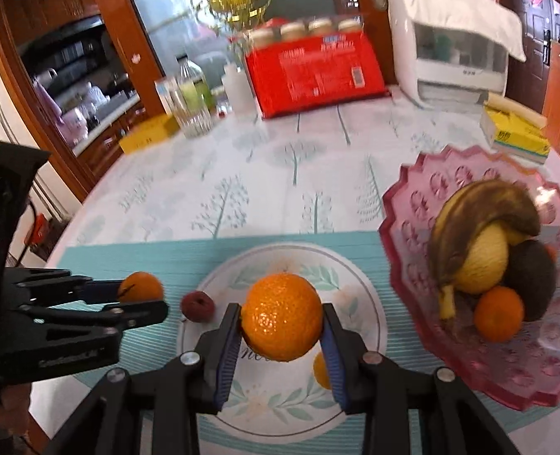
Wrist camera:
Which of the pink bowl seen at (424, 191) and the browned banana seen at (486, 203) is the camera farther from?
It would be the pink bowl.
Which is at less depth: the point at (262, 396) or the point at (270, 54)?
The closer one is the point at (262, 396).
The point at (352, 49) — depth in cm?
Roughly 42.6 cm.
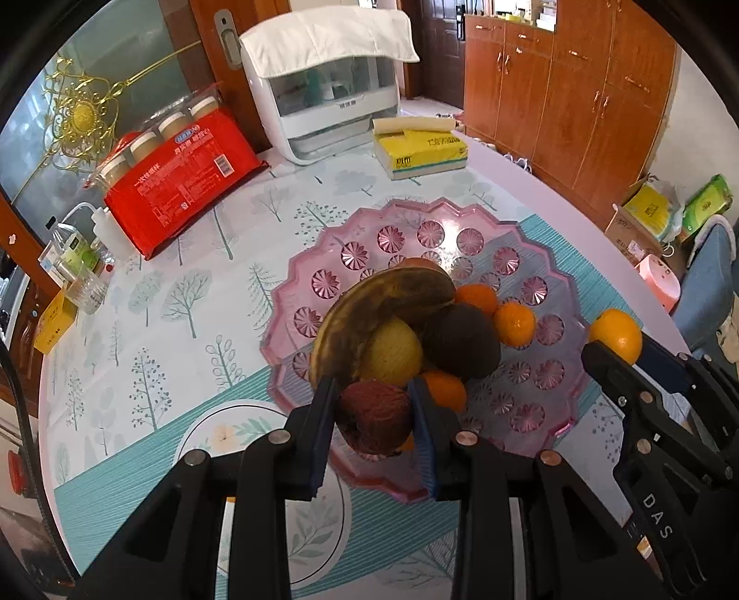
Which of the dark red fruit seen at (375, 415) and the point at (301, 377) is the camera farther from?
It would be the point at (301, 377).
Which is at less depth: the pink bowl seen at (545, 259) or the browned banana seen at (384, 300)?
The closer one is the browned banana.
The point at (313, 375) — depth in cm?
Roughly 17.4 cm.
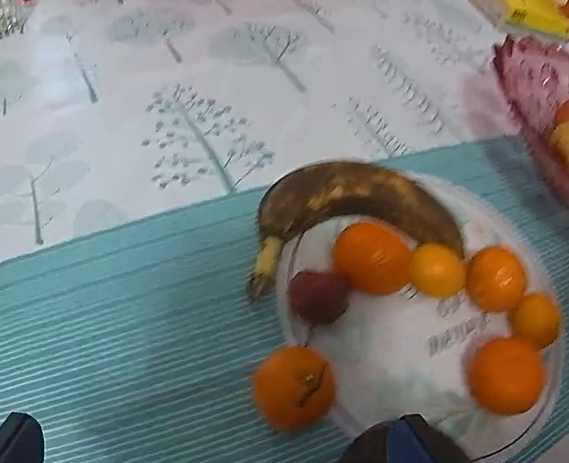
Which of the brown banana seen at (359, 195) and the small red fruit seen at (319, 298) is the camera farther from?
It would be the brown banana.
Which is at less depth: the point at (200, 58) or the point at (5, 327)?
The closer one is the point at (5, 327).
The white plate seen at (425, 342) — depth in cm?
Roughly 24.8 cm.
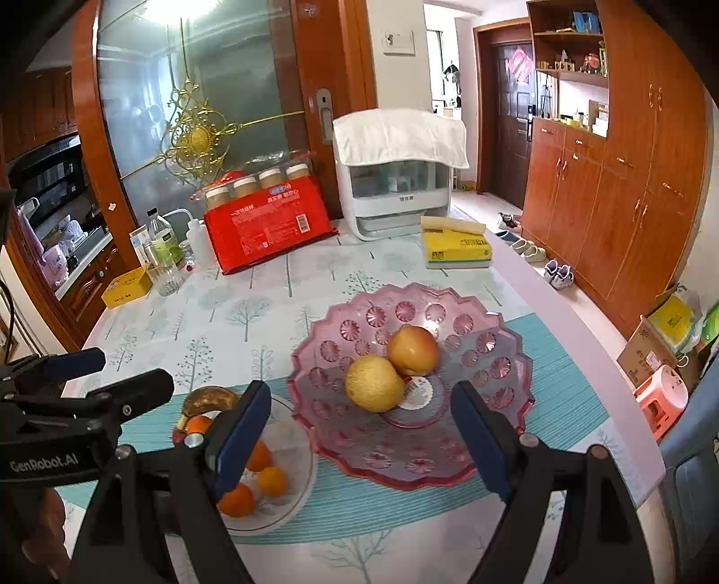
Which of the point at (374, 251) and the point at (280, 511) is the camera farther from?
It would be the point at (374, 251).
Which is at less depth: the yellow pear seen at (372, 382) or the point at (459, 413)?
The closer one is the point at (459, 413).
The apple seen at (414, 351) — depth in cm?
Roughly 31.3 cm.
